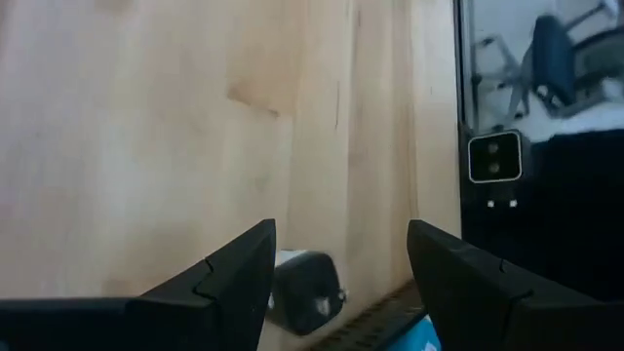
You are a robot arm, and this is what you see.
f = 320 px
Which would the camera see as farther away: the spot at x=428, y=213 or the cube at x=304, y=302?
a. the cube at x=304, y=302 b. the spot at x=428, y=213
b. the spot at x=428, y=213
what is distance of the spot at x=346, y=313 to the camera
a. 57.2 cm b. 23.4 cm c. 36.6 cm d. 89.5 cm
b. 23.4 cm
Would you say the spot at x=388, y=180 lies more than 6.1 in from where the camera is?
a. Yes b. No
a. Yes
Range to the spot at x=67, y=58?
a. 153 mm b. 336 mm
a. 153 mm
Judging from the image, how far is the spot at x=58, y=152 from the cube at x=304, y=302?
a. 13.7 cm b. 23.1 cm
a. 13.7 cm
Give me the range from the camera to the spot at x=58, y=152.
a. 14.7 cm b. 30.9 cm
a. 14.7 cm
